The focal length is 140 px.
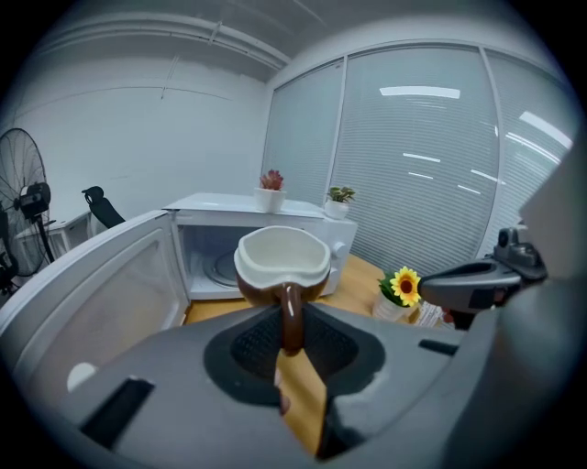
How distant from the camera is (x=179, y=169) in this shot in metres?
1.297

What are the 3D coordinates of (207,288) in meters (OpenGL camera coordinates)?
(-0.222, -0.141, -0.314)

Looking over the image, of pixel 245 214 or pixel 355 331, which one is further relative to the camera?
pixel 245 214

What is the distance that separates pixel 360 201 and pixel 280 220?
0.813 metres

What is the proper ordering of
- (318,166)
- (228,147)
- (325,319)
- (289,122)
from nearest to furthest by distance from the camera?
(325,319), (318,166), (289,122), (228,147)

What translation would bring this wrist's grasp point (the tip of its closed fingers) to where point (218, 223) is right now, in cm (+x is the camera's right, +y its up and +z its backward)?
(-15.6, 7.4, -14.6)

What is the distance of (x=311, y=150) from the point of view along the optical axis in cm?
116.6

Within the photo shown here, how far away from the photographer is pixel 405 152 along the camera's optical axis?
0.633 m

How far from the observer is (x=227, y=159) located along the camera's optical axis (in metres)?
1.592

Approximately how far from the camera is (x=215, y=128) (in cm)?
137.8

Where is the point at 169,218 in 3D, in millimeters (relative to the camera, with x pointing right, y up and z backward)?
(-231, 30, -207)

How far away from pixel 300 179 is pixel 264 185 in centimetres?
115.6

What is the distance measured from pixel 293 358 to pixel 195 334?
285 mm

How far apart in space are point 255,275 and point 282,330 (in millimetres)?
49

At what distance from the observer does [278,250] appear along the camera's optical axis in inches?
6.13

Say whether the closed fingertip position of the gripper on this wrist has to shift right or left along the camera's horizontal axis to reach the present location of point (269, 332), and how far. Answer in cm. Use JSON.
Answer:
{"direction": "left", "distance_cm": 2.3}

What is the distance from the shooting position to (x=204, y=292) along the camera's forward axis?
30.2 centimetres

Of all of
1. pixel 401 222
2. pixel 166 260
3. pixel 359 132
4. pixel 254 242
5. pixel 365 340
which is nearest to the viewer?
pixel 365 340

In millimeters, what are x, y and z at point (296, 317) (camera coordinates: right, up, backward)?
(3, -63, -95)

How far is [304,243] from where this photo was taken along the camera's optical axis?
0.154 m

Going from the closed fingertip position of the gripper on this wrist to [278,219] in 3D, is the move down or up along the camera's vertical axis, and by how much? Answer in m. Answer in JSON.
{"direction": "up", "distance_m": 0.086}

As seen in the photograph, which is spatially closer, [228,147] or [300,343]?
[300,343]

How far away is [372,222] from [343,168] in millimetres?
466

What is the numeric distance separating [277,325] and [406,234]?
93.4cm

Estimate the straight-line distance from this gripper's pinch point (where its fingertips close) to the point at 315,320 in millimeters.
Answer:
29

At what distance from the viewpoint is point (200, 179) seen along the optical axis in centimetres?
148.2

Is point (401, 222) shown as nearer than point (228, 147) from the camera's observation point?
Yes
